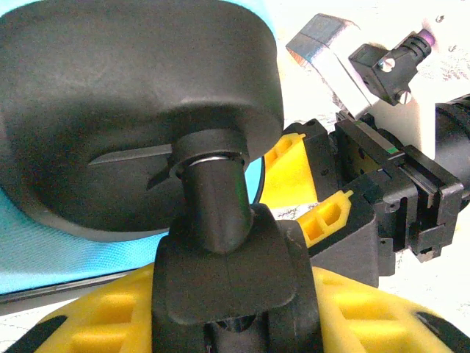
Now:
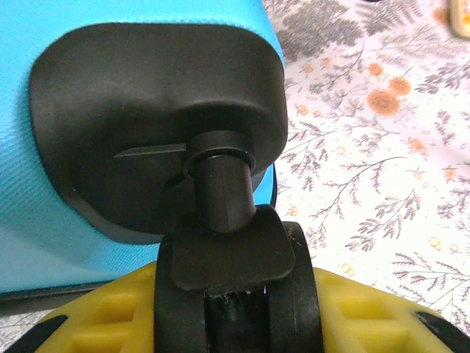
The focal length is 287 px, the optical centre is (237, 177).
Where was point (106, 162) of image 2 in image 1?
moved
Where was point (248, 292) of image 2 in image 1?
moved
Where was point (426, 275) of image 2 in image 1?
out of view
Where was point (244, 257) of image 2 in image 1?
moved
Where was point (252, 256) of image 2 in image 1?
moved
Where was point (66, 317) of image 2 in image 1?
on the gripper
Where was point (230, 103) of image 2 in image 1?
moved
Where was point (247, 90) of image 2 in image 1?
moved
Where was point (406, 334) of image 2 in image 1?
on the gripper
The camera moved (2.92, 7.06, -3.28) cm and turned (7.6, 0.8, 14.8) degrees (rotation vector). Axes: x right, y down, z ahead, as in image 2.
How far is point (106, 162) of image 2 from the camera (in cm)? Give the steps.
Same point in image 1: it moved, so can't triangulate
Depth ≈ 8.4 cm
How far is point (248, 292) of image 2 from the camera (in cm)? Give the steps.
Same point in image 1: it moved, so can't triangulate
Depth ≈ 7.3 cm
